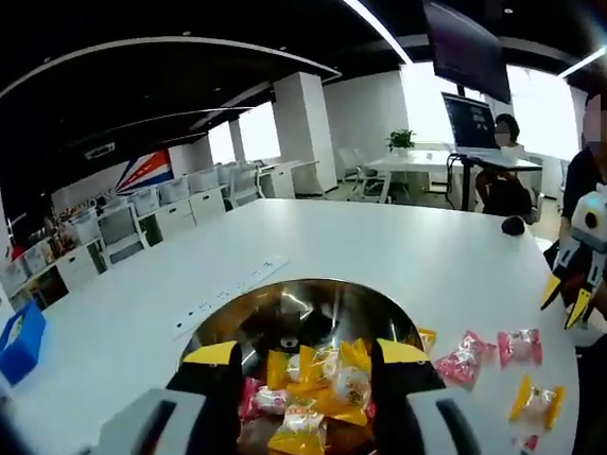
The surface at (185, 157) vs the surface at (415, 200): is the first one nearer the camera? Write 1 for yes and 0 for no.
0
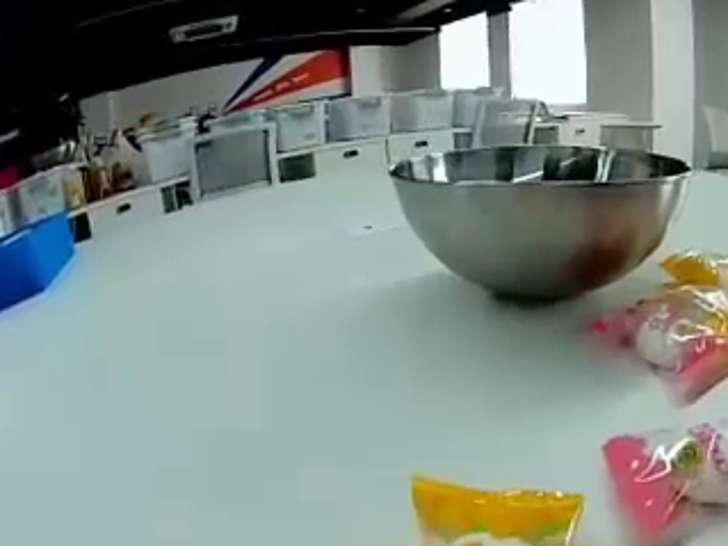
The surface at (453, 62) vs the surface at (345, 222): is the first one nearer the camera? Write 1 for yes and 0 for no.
0
